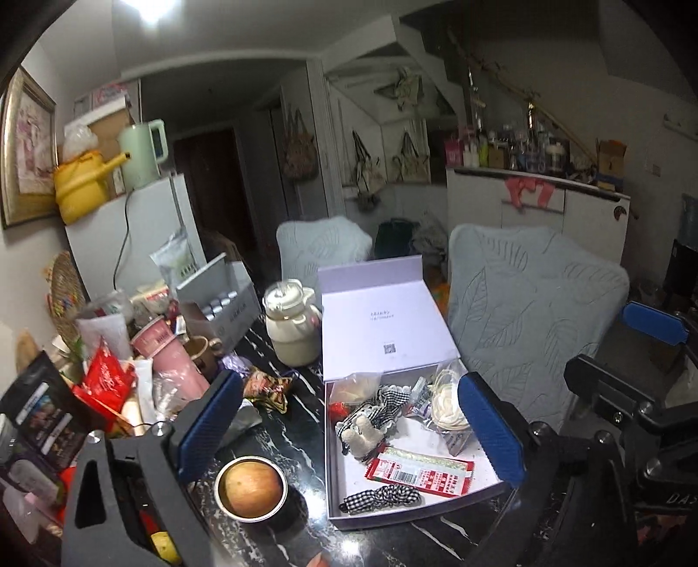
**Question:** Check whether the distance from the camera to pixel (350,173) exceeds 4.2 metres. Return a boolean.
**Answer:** false

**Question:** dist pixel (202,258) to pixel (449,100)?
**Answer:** 1.75 metres

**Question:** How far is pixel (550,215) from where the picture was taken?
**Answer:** 1.08 metres

